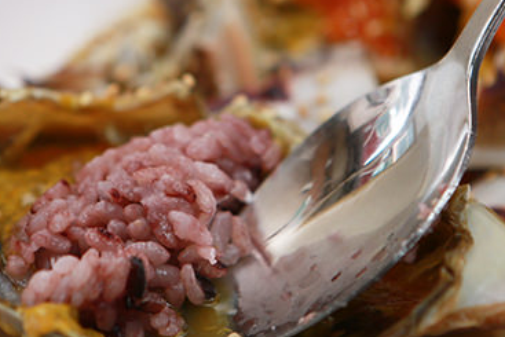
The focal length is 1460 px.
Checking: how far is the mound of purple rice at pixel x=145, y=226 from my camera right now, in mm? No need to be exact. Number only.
245
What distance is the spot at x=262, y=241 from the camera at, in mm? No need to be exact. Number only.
256
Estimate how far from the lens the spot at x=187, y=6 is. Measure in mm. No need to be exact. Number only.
362
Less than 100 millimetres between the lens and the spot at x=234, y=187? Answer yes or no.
No.
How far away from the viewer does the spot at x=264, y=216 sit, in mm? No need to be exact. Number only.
260
